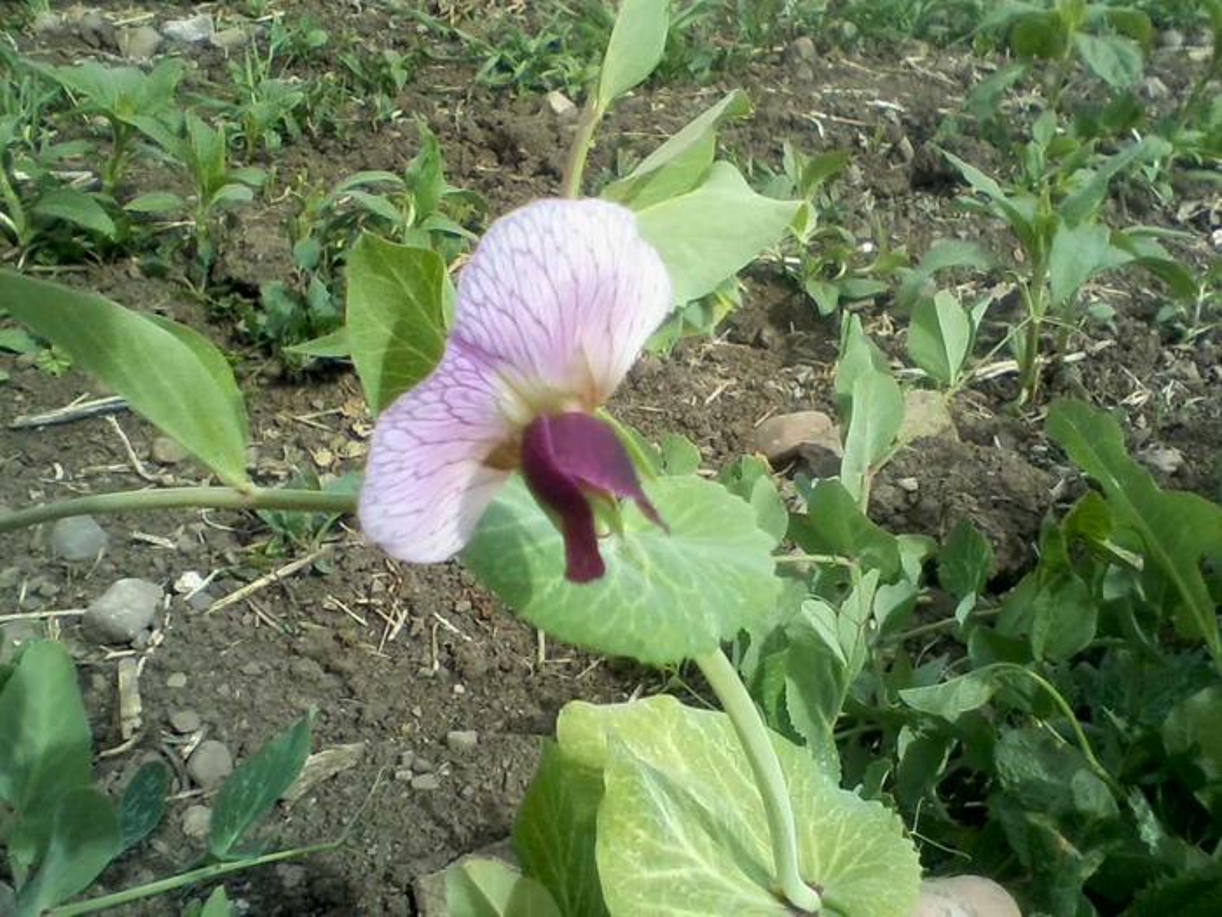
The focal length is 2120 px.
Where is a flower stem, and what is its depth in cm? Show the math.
Pixel: (763, 776)
Endpoints: (718, 650), (812, 912)
Apparent size = sqrt((812 - 718)^2 + (912 - 650)^2) = 278 px
True size ≈ 2.7 cm
Distance = focal length * true size / apparent size = 2120 * 2.7 / 278 = 20.6 cm
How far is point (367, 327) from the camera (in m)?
0.185
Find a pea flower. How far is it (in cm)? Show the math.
Pixel: (524, 388)
Endpoints: (426, 559), (618, 206)
Apparent size = sqrt((618 - 426)^2 + (559 - 206)^2) = 402 px
True size ≈ 3.3 cm
Distance = focal length * true size / apparent size = 2120 * 3.3 / 402 = 17.4 cm
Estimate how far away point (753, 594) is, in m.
0.187
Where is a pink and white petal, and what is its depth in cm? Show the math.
Pixel: (435, 461)
Endpoints: (400, 559), (473, 355)
Apparent size = sqrt((473 - 400)^2 + (559 - 355)^2) = 217 px
True size ≈ 1.7 cm
Distance = focal length * true size / apparent size = 2120 * 1.7 / 217 = 16.6 cm
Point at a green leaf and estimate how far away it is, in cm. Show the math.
Pixel: (639, 572)
Endpoints: (468, 565), (779, 582)
Apparent size = sqrt((779 - 468)^2 + (582 - 565)^2) = 311 px
True size ≈ 2.7 cm
Distance = focal length * true size / apparent size = 2120 * 2.7 / 311 = 18.4 cm
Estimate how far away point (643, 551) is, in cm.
18.9
